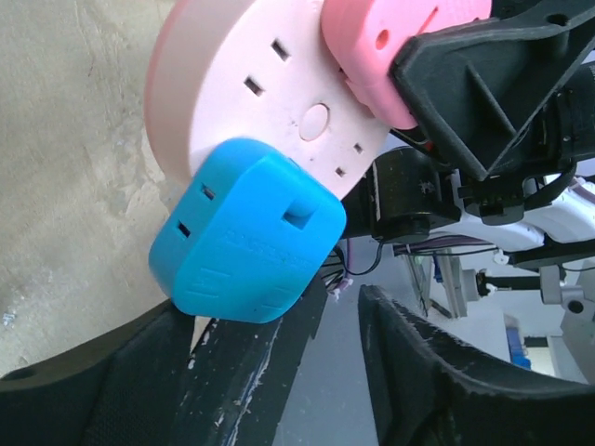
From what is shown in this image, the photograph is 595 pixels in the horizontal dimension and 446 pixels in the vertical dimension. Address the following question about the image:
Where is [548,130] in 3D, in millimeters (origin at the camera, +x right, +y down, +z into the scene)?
(160, -59, 250)

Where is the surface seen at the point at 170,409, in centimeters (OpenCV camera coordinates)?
(-3.7, 5.5, 11.7)

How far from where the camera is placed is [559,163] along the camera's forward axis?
0.882 ft

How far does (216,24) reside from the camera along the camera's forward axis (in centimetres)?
10.1

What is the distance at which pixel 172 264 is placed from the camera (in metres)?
0.111

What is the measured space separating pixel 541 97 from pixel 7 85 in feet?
0.771

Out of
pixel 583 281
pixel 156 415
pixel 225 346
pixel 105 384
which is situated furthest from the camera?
pixel 583 281

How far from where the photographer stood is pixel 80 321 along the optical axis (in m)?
0.196

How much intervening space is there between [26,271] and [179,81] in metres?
0.127

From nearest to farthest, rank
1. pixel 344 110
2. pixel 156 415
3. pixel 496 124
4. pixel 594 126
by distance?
pixel 156 415, pixel 344 110, pixel 496 124, pixel 594 126

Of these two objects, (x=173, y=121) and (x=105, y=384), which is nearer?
(x=105, y=384)

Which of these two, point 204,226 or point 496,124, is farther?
point 496,124

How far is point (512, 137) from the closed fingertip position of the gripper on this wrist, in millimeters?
118

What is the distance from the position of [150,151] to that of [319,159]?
14.5 centimetres

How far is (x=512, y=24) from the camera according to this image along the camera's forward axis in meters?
0.143

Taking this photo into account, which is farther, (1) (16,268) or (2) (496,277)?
(2) (496,277)

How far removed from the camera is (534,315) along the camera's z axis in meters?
2.787

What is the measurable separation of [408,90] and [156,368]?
0.111 m

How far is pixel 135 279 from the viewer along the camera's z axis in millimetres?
228

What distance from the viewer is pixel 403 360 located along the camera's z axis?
0.100m

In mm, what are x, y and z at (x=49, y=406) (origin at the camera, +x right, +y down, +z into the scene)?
(-34, 25, 55)

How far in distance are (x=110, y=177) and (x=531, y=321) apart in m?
3.213

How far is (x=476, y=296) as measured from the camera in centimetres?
134.6

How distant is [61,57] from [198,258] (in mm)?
165

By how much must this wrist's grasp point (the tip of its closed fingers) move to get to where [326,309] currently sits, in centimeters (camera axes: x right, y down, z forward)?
(3.8, 7.1, 29.5)

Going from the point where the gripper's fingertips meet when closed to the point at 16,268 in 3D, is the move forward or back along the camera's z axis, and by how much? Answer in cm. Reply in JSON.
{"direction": "forward", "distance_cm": 2.5}

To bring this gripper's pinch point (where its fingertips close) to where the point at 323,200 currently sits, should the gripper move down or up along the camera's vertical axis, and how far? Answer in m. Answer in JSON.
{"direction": "up", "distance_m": 0.033}
